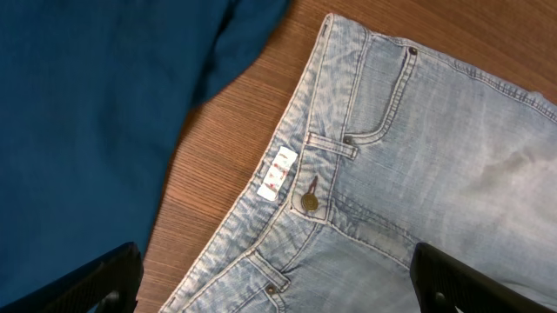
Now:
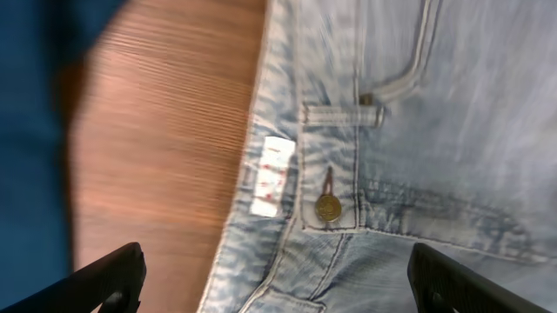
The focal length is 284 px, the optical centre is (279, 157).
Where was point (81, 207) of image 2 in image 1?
[167, 198]
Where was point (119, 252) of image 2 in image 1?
on the gripper
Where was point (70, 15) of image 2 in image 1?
[203, 83]
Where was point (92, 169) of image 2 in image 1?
[183, 174]
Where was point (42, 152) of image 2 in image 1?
[162, 156]
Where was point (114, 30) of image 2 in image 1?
[220, 94]
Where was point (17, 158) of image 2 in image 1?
[149, 157]
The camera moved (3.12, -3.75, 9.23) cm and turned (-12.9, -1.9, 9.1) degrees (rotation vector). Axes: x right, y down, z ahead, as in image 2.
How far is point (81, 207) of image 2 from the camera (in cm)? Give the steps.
Match in image 1: (167, 198)
Lens distortion: small
Corrected for the turn = (167, 198) rotated by (12.9, 1.9, -9.1) degrees = (182, 150)
Disparity in x = 182 - 81 = 101 px
Pixels from centre = 182 - 279 = -97 px
Depth = (focal length * move right - pixels from centre * move ahead) / disparity = (284 * 3.12 - (-97) * 9.23) / 101 = (886.08 - (-895.31)) / 101 = 1781.39 / 101 = 17.6 cm
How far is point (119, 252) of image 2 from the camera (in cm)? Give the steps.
Match in image 1: it moves with the camera, so can't triangulate
Estimated depth: about 8.3 cm
